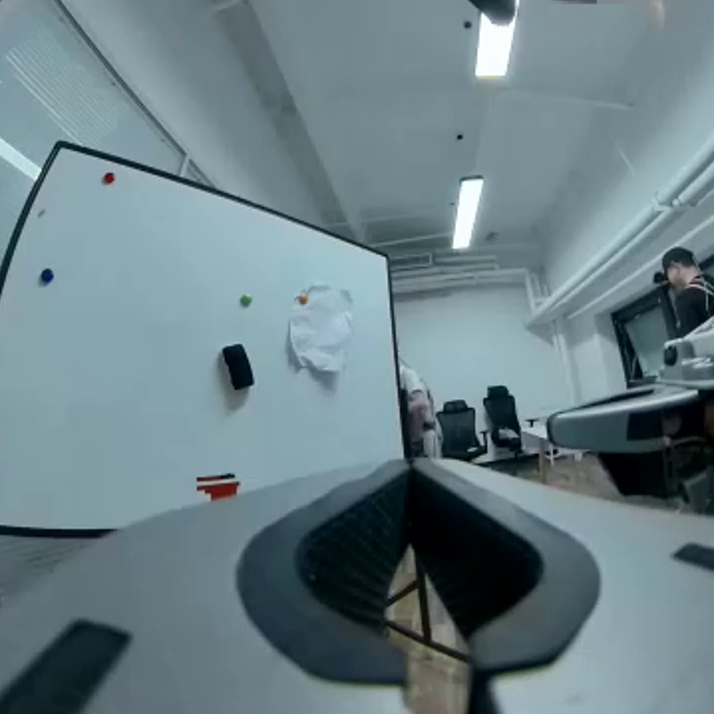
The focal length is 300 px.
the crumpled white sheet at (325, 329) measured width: 182 millimetres
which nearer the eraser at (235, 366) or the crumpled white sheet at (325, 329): the eraser
